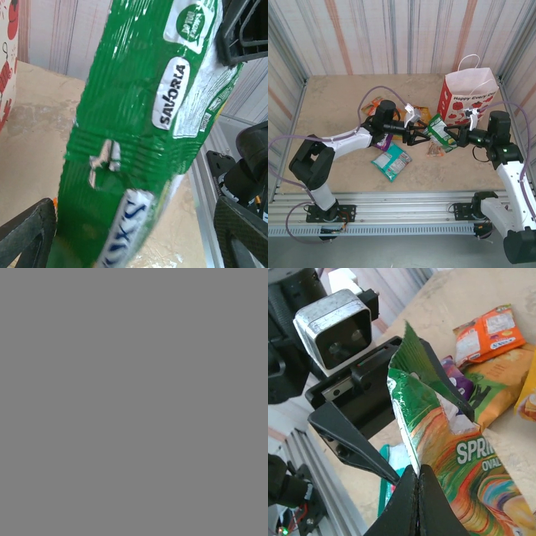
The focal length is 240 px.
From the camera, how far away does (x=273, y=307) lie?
20.5cm

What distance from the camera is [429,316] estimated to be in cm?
70.2

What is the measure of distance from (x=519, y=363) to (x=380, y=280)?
65.0 cm

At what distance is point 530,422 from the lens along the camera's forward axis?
1.127 ft

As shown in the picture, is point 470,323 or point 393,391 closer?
point 393,391

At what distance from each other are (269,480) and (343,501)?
155 millimetres

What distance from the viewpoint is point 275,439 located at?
2.721ft

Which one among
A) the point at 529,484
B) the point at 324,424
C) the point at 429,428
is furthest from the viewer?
the point at 529,484

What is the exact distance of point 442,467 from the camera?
111 millimetres

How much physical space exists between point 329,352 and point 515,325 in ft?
1.281

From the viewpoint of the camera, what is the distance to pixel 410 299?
0.915 m

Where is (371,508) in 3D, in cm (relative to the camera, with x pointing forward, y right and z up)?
(44.3, -5.5, -19.4)

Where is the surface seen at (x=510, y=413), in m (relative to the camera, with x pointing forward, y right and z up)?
(0.372, 0.172, -0.018)

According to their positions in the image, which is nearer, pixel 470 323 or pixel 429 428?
pixel 429 428

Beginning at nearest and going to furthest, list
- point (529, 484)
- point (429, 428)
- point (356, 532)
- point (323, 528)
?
point (429, 428)
point (529, 484)
point (356, 532)
point (323, 528)

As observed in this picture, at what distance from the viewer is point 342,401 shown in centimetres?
20.7

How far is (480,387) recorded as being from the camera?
38.4cm

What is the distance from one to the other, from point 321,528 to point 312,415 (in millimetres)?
416

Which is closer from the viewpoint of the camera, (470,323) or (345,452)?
(345,452)

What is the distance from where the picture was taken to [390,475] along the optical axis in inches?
6.07

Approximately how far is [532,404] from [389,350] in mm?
216

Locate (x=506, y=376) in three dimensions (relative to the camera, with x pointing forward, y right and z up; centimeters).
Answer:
(36.3, 16.4, 4.0)

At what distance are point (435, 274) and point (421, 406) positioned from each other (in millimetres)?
882
